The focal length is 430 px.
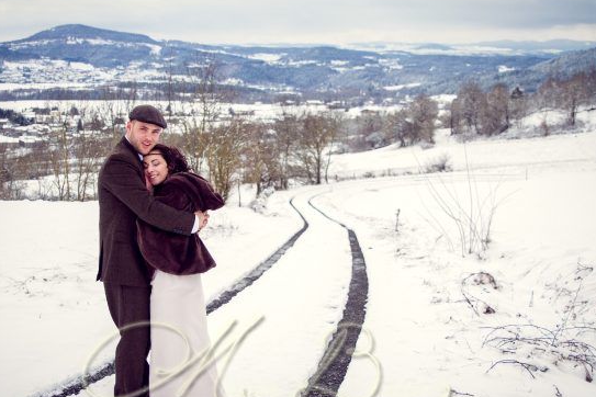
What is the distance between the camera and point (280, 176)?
159 ft

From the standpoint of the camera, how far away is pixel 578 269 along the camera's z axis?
7406mm

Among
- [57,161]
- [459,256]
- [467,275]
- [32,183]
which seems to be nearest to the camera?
[467,275]

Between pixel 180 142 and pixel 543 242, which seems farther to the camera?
pixel 180 142

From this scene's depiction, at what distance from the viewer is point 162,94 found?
2212cm

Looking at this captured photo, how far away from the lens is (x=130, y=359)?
353 cm

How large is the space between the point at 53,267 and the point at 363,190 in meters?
32.8

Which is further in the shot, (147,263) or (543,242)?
(543,242)

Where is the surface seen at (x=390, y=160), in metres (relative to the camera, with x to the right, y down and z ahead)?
(15.38, -6.35, 72.55)

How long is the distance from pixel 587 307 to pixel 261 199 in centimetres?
1782

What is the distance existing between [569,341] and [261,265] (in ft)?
19.9

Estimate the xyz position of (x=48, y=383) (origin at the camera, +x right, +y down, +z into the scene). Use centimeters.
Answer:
(-245, 182, 422)

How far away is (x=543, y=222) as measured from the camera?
1208 cm

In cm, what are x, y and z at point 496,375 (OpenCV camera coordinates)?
(205, 183, 454)

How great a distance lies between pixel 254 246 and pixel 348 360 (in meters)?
7.18

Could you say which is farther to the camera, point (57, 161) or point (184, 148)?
point (57, 161)

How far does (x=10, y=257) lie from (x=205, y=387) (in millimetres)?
6827

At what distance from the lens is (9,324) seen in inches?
222

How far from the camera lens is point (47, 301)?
21.8 feet

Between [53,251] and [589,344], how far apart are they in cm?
948

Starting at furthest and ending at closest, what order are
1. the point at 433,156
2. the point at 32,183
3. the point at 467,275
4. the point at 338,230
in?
the point at 433,156 → the point at 32,183 → the point at 338,230 → the point at 467,275

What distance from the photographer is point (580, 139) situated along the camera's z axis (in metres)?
65.3

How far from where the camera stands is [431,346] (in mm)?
5412
